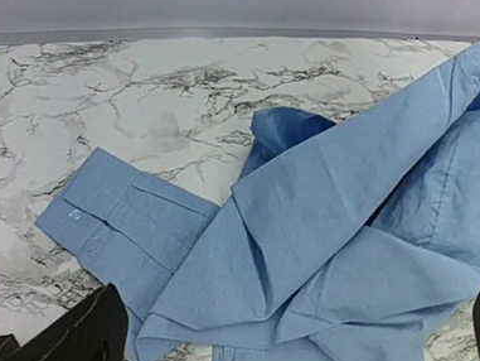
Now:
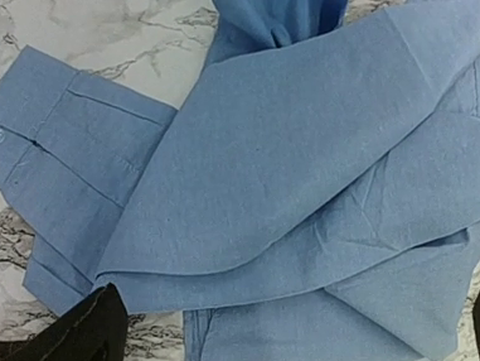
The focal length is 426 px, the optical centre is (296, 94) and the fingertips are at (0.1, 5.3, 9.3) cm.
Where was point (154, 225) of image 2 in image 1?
[197, 287]
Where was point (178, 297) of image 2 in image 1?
[211, 342]
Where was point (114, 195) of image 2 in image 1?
[169, 265]
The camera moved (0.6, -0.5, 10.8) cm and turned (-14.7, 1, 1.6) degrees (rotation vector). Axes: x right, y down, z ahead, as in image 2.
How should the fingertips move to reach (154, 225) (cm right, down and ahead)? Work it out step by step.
In image 1: (197, 287)
Lens distortion: too large to triangulate
Depth by eye ≈ 22.0 cm
Right of the camera ≈ -7.9 cm
Down from the camera ≈ 7.3 cm
From the fingertips = (right, down, depth) − fingertips = (-7.9, 7.3, 22.0) − (0.1, 5.3, 9.3) = (-8.0, 2.0, 12.7) cm
Would the fingertips close on that exact spot? no
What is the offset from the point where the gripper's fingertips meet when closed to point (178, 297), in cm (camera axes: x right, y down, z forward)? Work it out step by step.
In image 1: (211, 342)
Lens distortion: too large to triangulate
Depth by eye ≈ 21.4 cm
Right of the camera ≈ -6.6 cm
Down from the camera ≈ 11.4 cm
From the fingertips = (right, down, depth) − fingertips = (-6.6, 11.4, 21.4) − (0.1, 5.3, 9.3) = (-6.7, 6.1, 12.1) cm
Would the fingertips close on that exact spot? no
